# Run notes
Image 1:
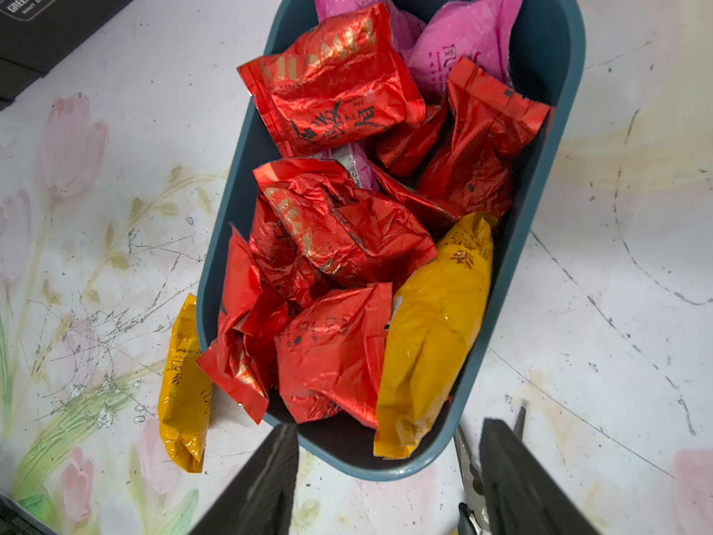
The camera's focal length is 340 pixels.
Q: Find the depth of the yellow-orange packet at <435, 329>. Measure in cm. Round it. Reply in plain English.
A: I'd say 12cm.
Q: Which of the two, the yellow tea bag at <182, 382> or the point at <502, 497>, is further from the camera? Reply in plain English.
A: The yellow tea bag at <182, 382> is farther.
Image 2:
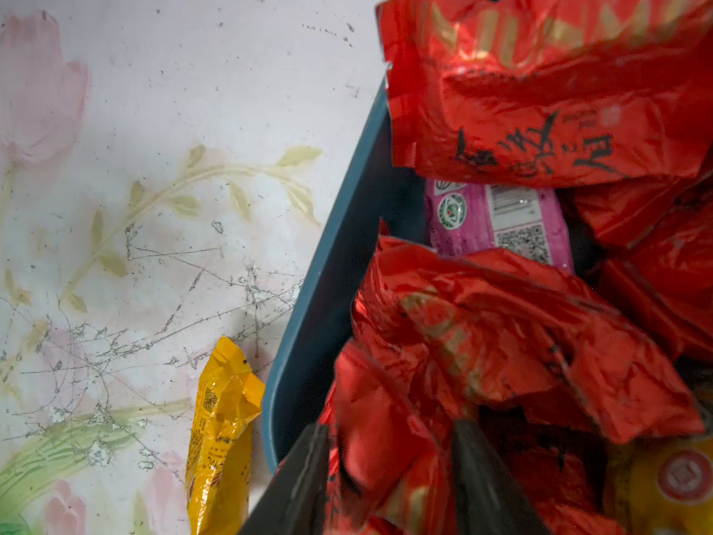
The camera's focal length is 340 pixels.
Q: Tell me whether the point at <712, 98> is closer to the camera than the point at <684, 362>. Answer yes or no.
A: Yes
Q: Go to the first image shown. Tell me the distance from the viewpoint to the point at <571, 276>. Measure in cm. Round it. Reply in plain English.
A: The depth is 19cm.
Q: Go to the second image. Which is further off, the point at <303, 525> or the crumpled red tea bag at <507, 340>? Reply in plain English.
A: The crumpled red tea bag at <507, 340> is further.
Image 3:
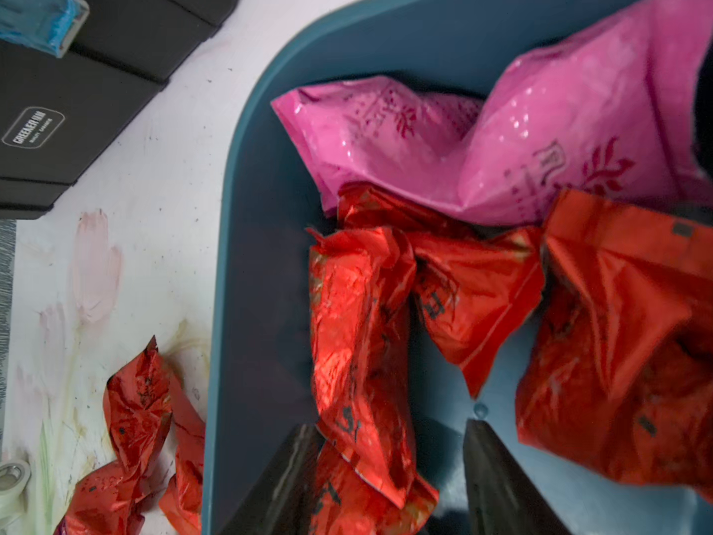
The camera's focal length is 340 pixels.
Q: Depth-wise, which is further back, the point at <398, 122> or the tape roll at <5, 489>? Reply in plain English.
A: The tape roll at <5, 489> is further away.
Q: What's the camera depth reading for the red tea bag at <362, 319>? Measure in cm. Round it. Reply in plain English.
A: It's 12cm away.
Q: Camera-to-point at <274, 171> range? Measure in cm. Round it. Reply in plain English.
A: The point at <274, 171> sits about 14cm away.
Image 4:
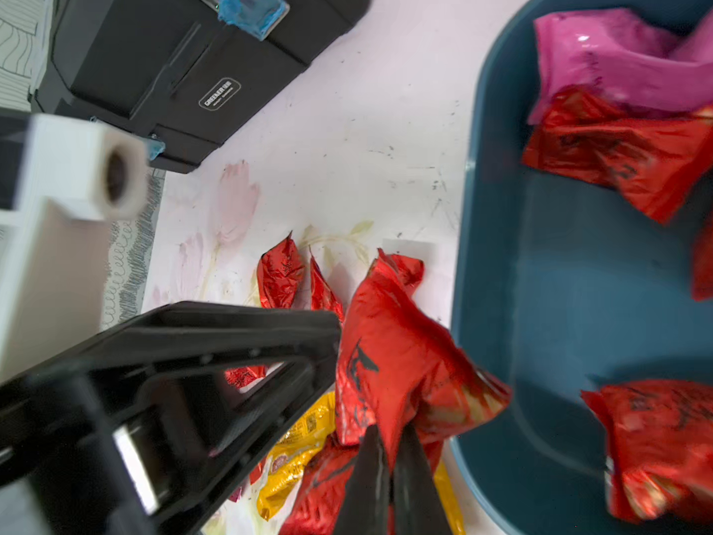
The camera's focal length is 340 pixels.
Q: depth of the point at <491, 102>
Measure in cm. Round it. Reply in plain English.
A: Somewhere near 17cm.
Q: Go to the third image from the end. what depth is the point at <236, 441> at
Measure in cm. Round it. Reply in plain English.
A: That's 18cm.
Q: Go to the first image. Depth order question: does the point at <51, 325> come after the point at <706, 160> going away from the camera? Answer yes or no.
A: Yes
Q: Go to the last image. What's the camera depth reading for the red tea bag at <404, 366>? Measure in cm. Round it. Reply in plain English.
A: 10cm.
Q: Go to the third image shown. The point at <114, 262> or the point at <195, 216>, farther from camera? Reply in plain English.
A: That's the point at <114, 262>.
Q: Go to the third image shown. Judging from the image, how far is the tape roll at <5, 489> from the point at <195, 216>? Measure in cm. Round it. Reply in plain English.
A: Just about 42cm.
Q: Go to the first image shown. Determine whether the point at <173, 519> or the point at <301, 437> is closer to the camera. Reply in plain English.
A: That's the point at <301, 437>.
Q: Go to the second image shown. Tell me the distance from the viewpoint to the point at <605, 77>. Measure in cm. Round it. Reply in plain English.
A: 8cm from the camera.
